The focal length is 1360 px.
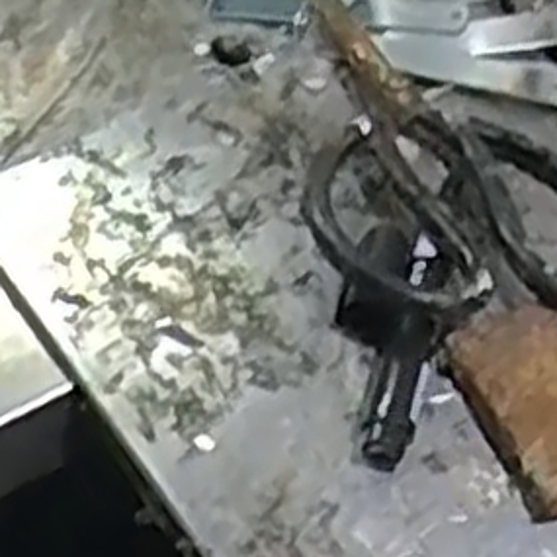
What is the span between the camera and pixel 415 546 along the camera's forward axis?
1.344 ft

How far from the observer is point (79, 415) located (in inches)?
17.92

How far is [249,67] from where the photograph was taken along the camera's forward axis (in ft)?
1.787

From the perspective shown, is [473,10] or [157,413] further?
[473,10]

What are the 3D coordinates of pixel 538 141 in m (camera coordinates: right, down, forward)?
(0.098, -0.052, 0.514)

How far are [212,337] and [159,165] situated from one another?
0.272 feet

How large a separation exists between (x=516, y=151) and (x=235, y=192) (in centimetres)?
10.7

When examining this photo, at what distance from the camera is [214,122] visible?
0.525m

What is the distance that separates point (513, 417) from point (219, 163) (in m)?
0.155

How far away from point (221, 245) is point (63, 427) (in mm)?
85

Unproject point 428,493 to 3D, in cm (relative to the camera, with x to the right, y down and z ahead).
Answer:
(4.7, 6.7, 42.0)

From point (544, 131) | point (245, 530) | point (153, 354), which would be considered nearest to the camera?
point (245, 530)

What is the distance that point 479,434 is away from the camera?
1.426 ft

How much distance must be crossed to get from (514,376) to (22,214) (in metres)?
0.186

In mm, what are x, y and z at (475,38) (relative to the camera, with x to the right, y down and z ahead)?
(81, -99, 562)

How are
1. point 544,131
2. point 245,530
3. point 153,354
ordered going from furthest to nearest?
point 544,131 → point 153,354 → point 245,530

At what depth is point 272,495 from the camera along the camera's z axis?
0.419m

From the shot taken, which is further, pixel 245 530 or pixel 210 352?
pixel 210 352

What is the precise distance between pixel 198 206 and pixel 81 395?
8.9cm

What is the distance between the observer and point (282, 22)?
574 millimetres

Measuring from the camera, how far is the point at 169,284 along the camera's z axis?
0.473 metres

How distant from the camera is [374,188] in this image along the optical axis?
503mm

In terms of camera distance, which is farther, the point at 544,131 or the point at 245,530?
the point at 544,131
